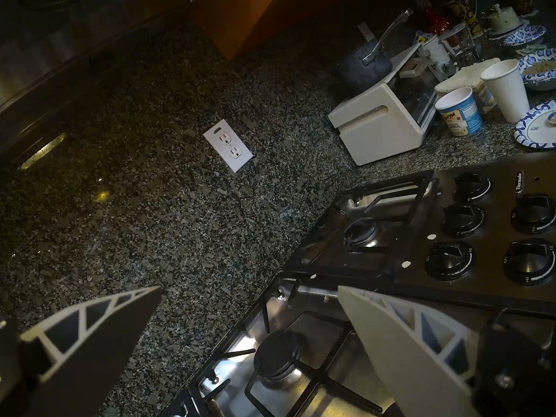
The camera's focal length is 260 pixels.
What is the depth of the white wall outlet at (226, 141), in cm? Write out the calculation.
Physical size ≈ 11.1 cm
Opposite edges: (213, 126), (244, 164)
Size in pixels = √((244 − 213)² + (164 − 126)²) = 49 px
Depth = focal length × physical size / size in pixels = 260 × 11.1 / 49 = 58.9 cm
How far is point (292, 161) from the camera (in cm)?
68.0
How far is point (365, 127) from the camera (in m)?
0.67
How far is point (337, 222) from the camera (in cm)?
58.6
